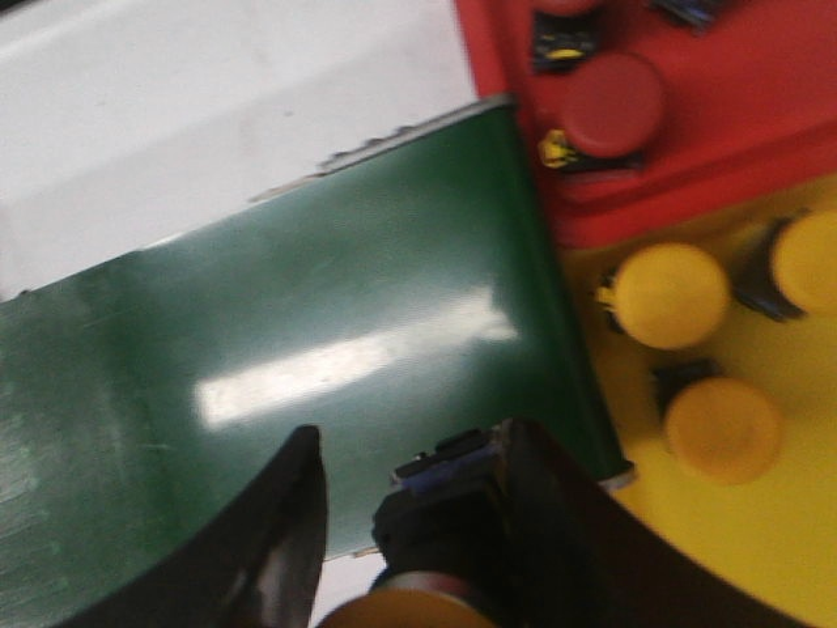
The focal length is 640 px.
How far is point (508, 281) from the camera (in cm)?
24.5
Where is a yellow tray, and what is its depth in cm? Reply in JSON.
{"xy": [763, 533], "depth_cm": 28.8}
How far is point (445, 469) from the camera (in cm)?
13.3
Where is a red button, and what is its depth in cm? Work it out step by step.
Pixel: (611, 107)
Endpoints: (561, 105), (663, 105)
Apparent size = 663 - 561 = 102 px
Actual size ~ 3.5 cm
Depth = focal length * actual size / apparent size = 640 * 3.5 / 102 = 22.0 cm
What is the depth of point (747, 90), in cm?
29.1
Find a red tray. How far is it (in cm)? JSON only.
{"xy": [751, 85], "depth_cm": 29.1}
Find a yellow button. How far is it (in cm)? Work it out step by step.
Pixel: (722, 421)
Endpoints: (703, 475), (743, 382)
Apparent size = sqrt((743 - 703)**2 + (475 - 382)**2) = 101 px
Actual size ~ 3.5 cm
Depth = focal length * actual size / apparent size = 640 * 3.5 / 101 = 22.2 cm
